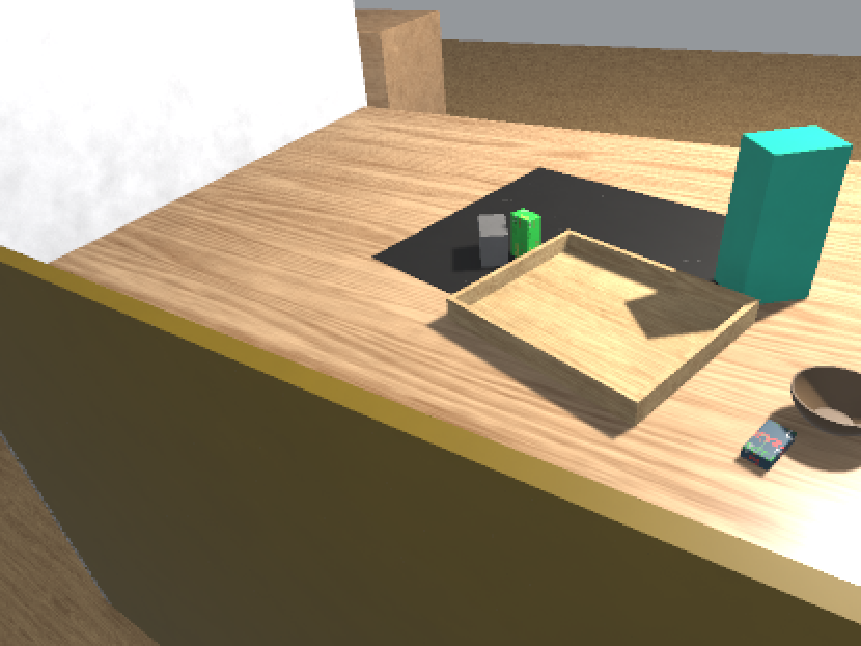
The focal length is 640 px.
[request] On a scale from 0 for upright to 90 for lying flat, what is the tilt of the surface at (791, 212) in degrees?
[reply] 0
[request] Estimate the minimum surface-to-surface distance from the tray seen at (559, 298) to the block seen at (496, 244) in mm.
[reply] 35
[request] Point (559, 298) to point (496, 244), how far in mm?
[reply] 133
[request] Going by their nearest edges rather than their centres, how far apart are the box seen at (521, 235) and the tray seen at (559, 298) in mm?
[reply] 15
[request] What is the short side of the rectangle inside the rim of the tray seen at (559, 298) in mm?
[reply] 232
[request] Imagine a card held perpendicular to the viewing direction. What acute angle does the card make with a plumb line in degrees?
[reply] 35
